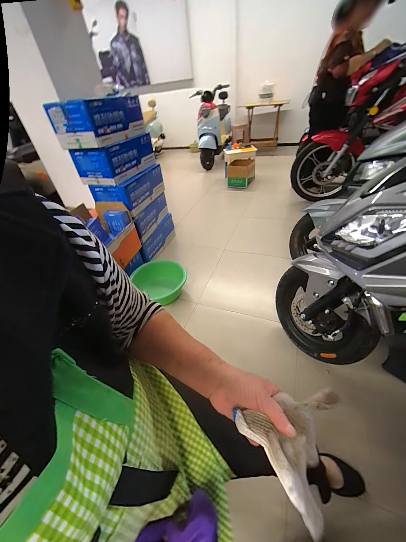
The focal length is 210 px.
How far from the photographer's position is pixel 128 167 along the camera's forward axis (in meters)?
1.361

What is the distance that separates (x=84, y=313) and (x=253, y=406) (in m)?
0.243

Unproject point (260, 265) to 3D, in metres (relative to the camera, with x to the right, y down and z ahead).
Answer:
(0.446, -0.046, 1.664)

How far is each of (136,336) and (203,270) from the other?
1551 millimetres

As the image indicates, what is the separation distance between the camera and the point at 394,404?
2.754ft

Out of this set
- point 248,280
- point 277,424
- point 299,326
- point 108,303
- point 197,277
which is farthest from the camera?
point 197,277

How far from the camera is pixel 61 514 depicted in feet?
0.454

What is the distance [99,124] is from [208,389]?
4.379 ft

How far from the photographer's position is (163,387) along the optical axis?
1.312 feet

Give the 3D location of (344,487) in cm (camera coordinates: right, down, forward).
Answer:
(45.5, 69.4, 68.3)

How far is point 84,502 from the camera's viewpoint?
153 mm

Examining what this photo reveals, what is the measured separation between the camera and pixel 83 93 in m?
1.298

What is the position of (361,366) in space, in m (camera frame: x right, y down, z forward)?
(0.707, 0.426, 0.953)

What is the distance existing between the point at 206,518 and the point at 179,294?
1.174 m

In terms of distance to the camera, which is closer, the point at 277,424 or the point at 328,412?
the point at 277,424

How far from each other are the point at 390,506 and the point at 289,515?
30.1 centimetres

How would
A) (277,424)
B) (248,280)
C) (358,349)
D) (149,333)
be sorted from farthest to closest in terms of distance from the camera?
(248,280) > (358,349) > (149,333) > (277,424)

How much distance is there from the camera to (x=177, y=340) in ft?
1.139

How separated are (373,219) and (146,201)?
1.298 m

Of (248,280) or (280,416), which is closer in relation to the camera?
(280,416)

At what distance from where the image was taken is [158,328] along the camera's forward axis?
0.358 metres

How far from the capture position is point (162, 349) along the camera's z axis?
1.129 ft

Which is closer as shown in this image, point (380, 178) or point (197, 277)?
point (380, 178)
